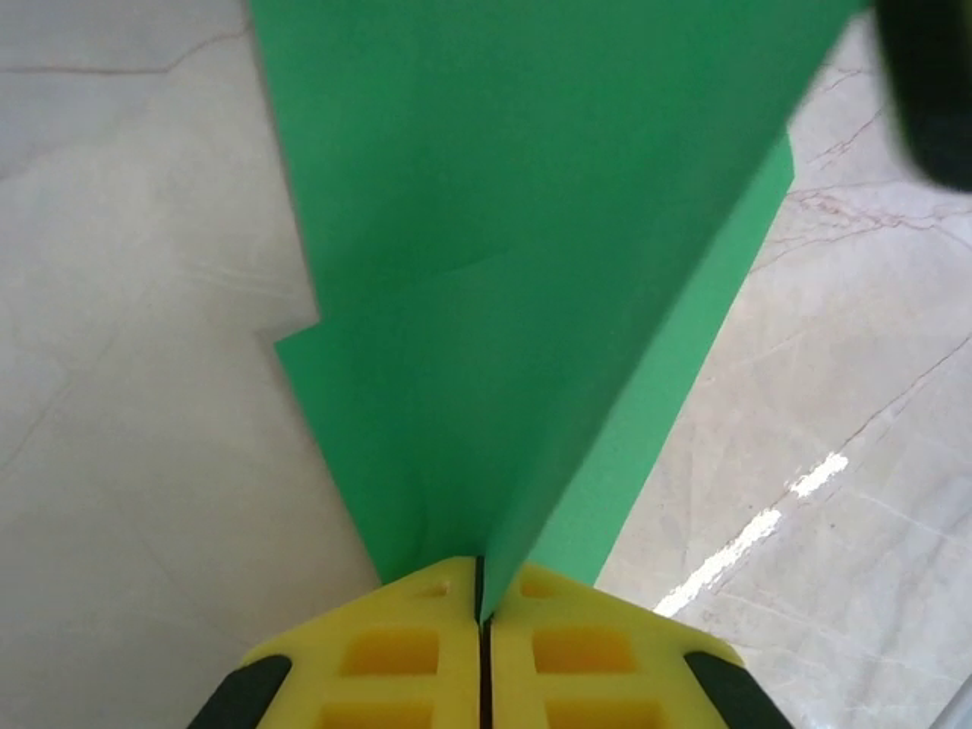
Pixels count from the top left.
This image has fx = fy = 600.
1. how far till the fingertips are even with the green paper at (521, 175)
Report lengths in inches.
Approx. 1.0 inches
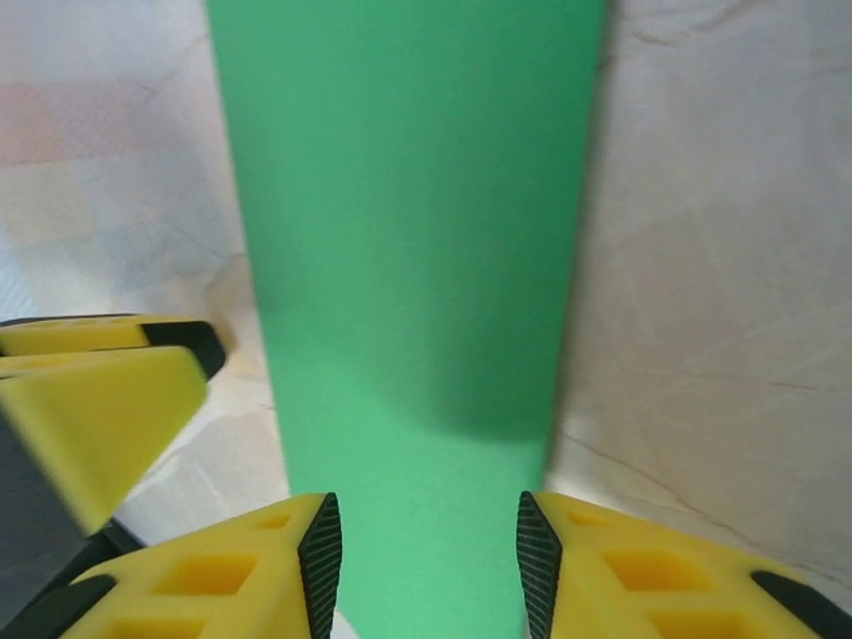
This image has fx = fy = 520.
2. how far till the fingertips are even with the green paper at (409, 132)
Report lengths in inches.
Approx. 1.3 inches
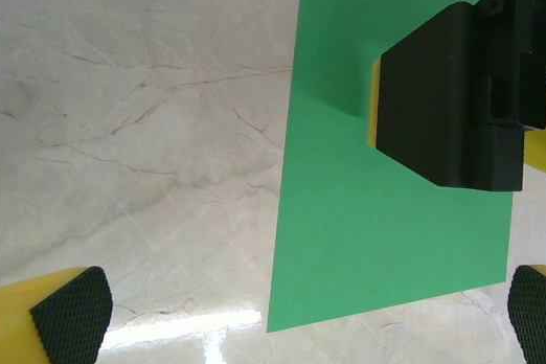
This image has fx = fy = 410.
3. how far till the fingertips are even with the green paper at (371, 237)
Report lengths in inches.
Approx. 3.7 inches
